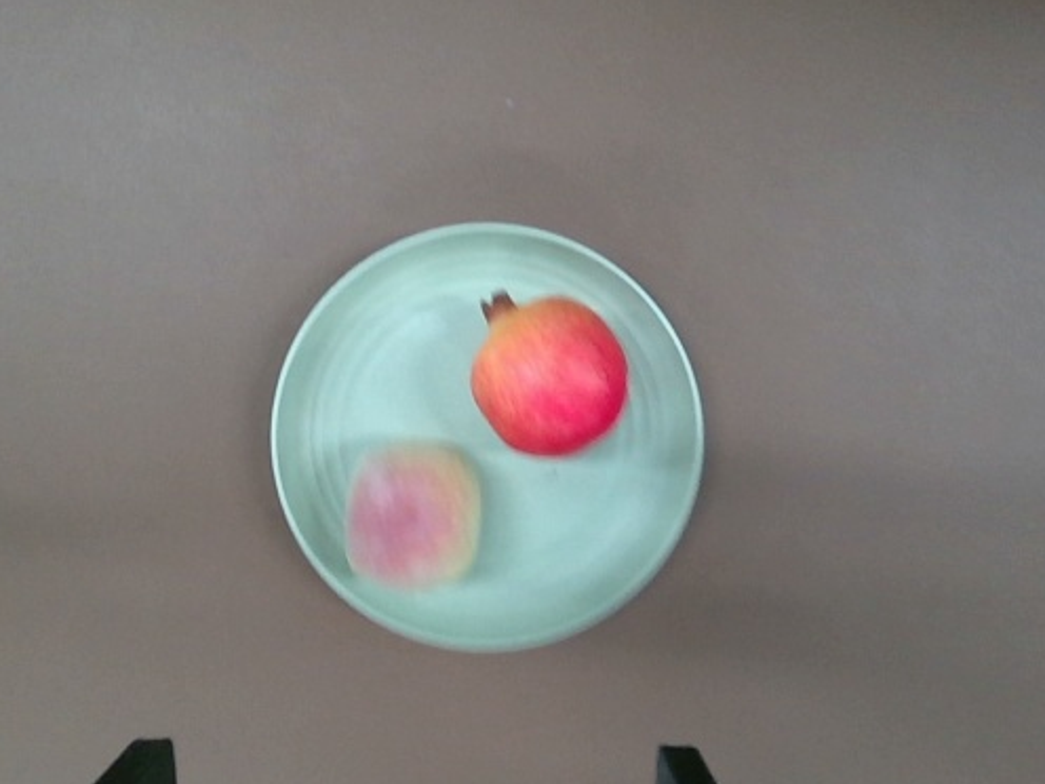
1. How much is the width of the red-and-yellow fruit at 548,369, in centimetres? Tell me briefly.
That'd be about 7.3 cm.
2. the green plate at 582,527 how wide
(Unit: centimetres) Tell me briefly.
About 22.5 cm.
3. Tell me the distance between the green plate at 582,527 and the red-and-yellow fruit at 548,369. (Unit: centimetres) Tell me briefly.
Roughly 11.7 cm.
4. depth of the red-and-yellow fruit at 548,369
(Unit: centimetres) Tell me briefly.
That's 37.1 cm.
